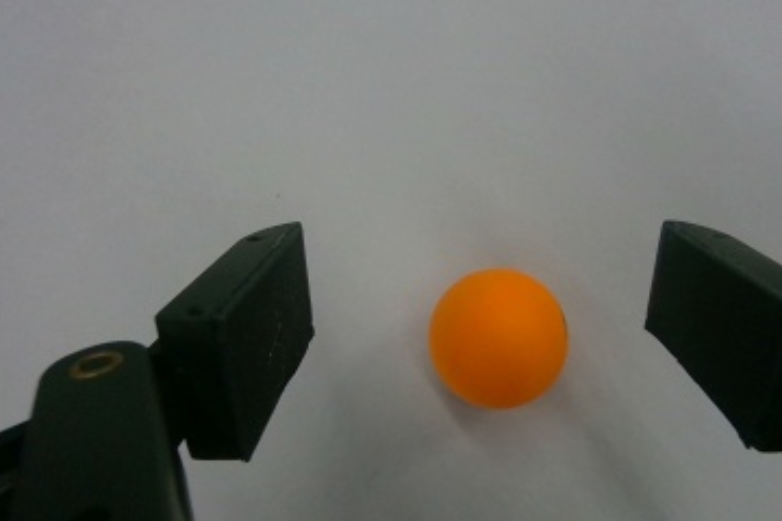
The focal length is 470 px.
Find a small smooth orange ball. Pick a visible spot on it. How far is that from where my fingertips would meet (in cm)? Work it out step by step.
Where the fingertips would meet: pixel (484, 287), depth ≈ 11.2 cm
Small smooth orange ball: pixel (498, 337), depth ≈ 12.3 cm
Forward = object depth - fingertip depth = 12.3 - 11.2 = 1.1 cm
Right of the fingertips ≈ 0.5 cm
Down from the fingertips ≈ 1.4 cm
Distance = √(forward² + right² + down²) = √(1.1² + 0.5² + 1.4²) = 1.8 cm
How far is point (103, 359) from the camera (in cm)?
6.8
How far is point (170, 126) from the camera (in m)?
0.180
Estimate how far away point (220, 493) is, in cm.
15.0
